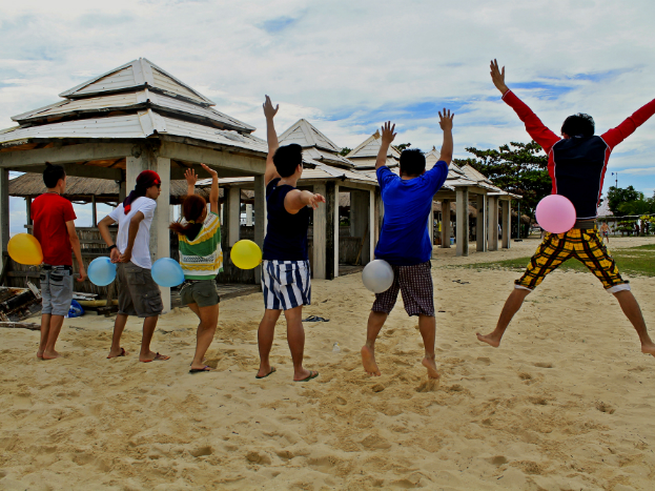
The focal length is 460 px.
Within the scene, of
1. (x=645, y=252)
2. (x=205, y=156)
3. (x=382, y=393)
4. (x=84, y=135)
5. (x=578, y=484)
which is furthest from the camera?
(x=645, y=252)

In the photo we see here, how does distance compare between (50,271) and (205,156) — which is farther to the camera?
(205,156)

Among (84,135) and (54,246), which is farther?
(84,135)

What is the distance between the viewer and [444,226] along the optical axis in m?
25.5

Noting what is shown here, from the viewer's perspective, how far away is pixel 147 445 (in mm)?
2805

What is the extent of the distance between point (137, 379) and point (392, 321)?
3539 mm

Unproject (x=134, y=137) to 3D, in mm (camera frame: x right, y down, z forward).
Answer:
(-2575, -1442, 6107)

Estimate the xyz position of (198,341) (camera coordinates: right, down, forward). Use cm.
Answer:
(-117, 87, 416)

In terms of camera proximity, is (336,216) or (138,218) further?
(336,216)

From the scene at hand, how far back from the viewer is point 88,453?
8.83 ft

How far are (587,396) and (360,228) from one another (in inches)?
492

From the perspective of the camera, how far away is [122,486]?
7.76 feet

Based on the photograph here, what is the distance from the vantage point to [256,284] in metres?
10.7

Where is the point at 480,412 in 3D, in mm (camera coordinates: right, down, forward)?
(1105, 1203, 3291)

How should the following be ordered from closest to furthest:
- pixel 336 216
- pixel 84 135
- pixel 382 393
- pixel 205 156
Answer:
pixel 382 393, pixel 84 135, pixel 205 156, pixel 336 216

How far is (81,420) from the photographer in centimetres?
316

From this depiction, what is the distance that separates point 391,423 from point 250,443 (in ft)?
3.14

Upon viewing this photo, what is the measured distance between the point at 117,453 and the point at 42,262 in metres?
2.71

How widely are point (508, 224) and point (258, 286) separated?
21.2 meters

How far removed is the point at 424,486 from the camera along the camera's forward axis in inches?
94.3

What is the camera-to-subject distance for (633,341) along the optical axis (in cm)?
512

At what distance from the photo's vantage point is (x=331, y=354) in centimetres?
478

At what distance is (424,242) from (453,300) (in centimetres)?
484
